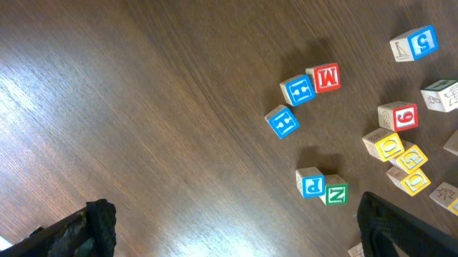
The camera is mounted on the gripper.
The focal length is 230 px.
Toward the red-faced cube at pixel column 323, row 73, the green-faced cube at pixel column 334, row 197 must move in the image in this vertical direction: up.
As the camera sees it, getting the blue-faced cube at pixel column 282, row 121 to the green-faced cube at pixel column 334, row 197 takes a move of 7.7cm to the right, 10.3cm down and 2.4cm forward.
